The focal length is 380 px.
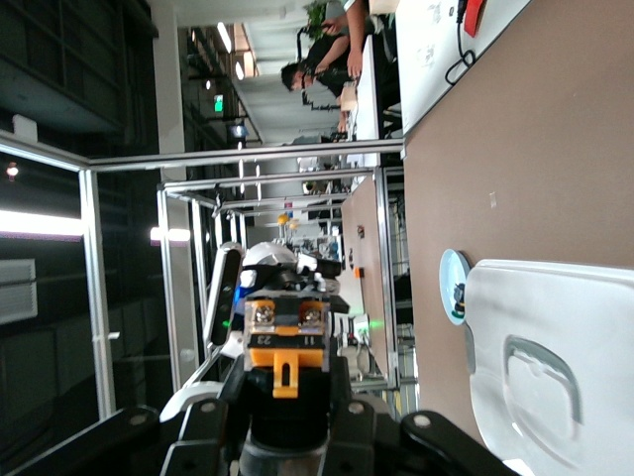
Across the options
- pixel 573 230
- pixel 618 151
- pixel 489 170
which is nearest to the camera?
pixel 618 151

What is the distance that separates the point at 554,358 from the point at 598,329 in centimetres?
6.5

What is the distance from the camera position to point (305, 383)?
0.127 meters

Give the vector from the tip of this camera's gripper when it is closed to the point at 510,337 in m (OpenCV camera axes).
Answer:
(0.205, 0.040, 0.222)

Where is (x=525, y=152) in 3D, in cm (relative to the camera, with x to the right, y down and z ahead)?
(33.6, -14.2, 62.0)

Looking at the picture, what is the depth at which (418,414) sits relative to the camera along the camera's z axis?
0.364 feet

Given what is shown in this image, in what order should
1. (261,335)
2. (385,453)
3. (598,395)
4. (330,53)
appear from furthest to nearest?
(330,53)
(598,395)
(261,335)
(385,453)

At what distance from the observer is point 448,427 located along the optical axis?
4.21 inches

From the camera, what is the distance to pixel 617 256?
446mm

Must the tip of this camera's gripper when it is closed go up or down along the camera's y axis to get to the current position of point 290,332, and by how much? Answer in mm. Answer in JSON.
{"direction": "up", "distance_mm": 28}

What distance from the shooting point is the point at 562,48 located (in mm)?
513

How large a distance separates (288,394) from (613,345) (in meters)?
0.240

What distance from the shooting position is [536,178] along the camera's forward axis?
597mm

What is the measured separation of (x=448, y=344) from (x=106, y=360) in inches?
47.46

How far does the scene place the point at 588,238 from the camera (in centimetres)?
49.0

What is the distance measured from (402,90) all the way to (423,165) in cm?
35.4

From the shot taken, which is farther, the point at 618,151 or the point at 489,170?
the point at 489,170

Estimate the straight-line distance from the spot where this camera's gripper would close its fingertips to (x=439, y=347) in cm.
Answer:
110.0

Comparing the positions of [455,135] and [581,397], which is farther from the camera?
[455,135]

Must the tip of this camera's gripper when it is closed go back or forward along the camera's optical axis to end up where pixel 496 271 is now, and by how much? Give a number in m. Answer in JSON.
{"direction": "forward", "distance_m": 0.246}

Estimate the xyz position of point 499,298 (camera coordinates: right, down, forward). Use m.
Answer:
(0.192, 0.063, 0.406)

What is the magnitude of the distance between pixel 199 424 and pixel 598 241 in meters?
0.529

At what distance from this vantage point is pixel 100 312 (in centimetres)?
137.4

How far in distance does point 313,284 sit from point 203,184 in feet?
5.779

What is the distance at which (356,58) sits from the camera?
7.381ft

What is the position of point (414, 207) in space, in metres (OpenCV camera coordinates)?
(0.328, -0.110, 1.324)

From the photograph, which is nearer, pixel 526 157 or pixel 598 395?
pixel 598 395
